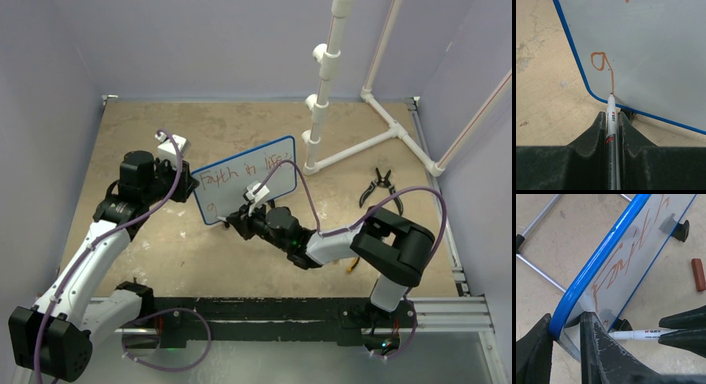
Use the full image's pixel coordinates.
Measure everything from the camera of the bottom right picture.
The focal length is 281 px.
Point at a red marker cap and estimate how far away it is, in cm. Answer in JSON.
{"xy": [698, 274], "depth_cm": 35.9}
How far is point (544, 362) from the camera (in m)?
0.082
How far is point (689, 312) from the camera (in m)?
0.246
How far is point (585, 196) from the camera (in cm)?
36.9
